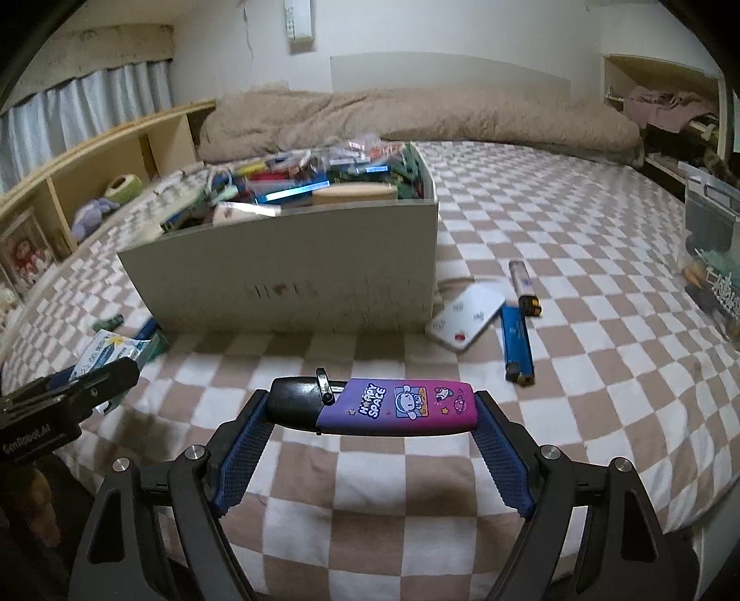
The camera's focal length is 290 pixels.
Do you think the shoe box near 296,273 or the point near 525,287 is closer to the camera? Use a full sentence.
Looking at the shoe box near 296,273 and the point near 525,287, the camera sits closer to the shoe box.
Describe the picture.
A gripper holds a purple and pink highlighter over a checkered bedspread, with a box full of assorted small items behind it.
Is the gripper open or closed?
partly open, gripping an object
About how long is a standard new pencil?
about 19 cm
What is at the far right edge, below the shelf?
a clear plastic tub
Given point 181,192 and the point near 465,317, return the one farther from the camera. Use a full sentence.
Measured from the camera, the farther of point 181,192 and the point near 465,317 is point 181,192.
